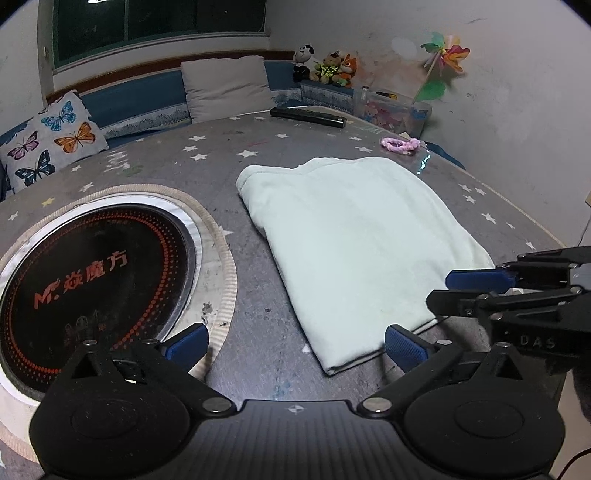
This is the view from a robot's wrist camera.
Identify the one closer to the camera: the folded pale-green cloth @ (x=355, y=244) or the star-patterned bench @ (x=229, y=155). -> The folded pale-green cloth.
Identify the one closer to the camera: the spot at pixel (x=278, y=257) or the spot at pixel (x=159, y=134). -> The spot at pixel (x=278, y=257).
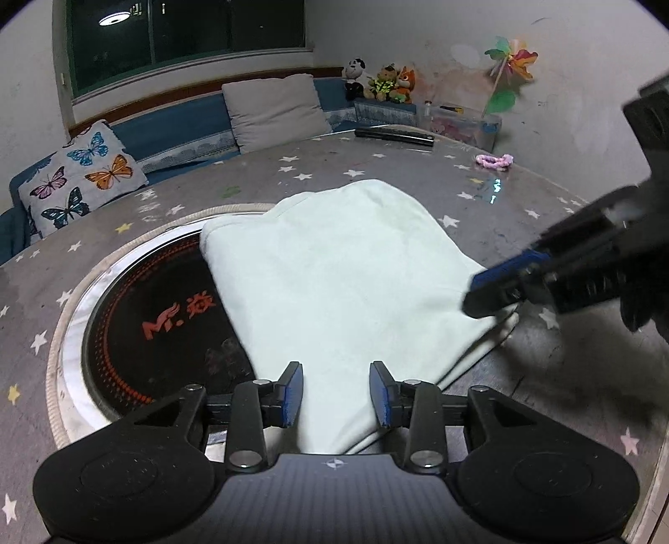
Identify the one closer to the camera: the black remote @ (x=395, y=134) or the round black hotplate @ (x=159, y=318). -> The round black hotplate.
Identify the one closer to the camera: the spot at pixel (x=154, y=108) or the pinwheel @ (x=510, y=63). -> The pinwheel @ (x=510, y=63).
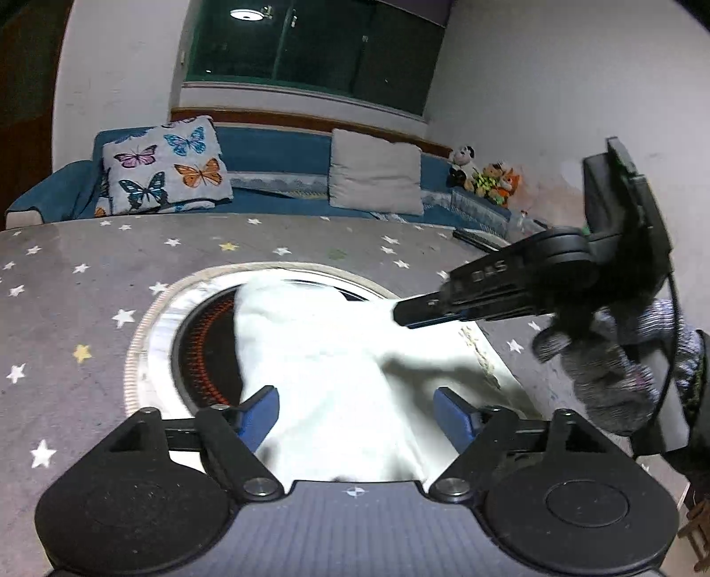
Identify the one closer to the camera: the grey star-print tablecloth @ (x=88, y=276) or the spot at pixel (x=354, y=128). -> The grey star-print tablecloth @ (x=88, y=276).
Identify the one closer to the camera: the spot at pixel (x=481, y=156) or the spot at pixel (x=112, y=176). -> The spot at pixel (x=112, y=176).
